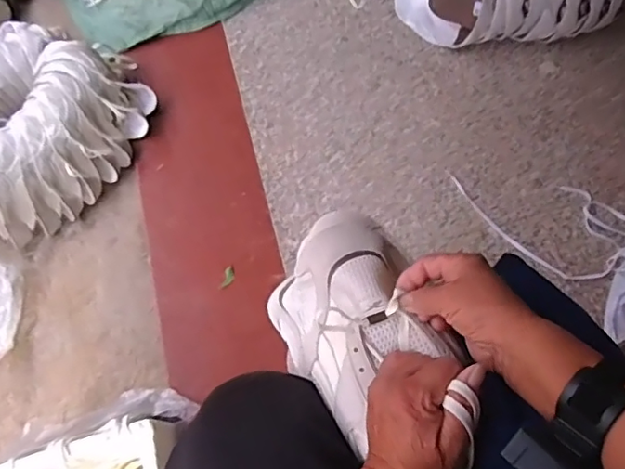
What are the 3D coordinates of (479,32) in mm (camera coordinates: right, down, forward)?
(343, -404, 1107)

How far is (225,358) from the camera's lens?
89.3cm

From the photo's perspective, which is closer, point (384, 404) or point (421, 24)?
point (384, 404)

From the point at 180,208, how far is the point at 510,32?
2.392 ft

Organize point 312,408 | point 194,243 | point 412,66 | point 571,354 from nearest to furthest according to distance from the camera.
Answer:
point 571,354
point 312,408
point 194,243
point 412,66

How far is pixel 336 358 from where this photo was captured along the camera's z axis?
17.58 inches

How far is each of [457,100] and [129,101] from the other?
620mm

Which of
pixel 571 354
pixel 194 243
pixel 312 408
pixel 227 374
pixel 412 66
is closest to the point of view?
pixel 571 354

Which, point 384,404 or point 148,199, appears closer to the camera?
point 384,404

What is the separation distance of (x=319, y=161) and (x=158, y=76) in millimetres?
377

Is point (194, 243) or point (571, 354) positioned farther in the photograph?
point (194, 243)

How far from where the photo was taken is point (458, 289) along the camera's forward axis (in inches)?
15.60

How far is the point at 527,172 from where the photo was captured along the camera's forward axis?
39.30 inches

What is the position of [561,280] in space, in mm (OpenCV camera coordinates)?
(423, 79, 875)

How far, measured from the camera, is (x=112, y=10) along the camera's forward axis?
1.269m

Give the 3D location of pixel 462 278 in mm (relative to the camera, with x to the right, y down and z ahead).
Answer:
(115, 34, 404)

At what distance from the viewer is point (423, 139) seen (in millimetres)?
1060

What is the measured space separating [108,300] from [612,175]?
0.937 m

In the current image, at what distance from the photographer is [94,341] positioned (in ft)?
3.207

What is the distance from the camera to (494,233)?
944 millimetres

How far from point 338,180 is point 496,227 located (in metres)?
0.301

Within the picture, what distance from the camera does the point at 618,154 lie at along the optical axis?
0.991 meters

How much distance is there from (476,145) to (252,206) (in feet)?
1.437
